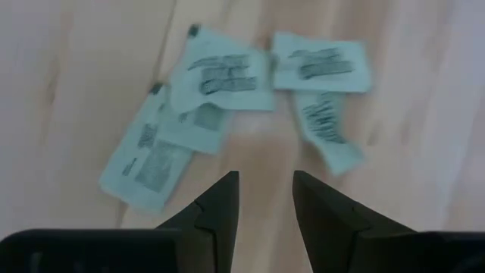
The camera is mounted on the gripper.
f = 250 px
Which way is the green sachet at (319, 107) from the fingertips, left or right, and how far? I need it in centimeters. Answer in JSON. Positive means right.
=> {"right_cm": 3.5}
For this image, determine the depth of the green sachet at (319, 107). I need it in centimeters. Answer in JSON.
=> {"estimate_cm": 14.7}
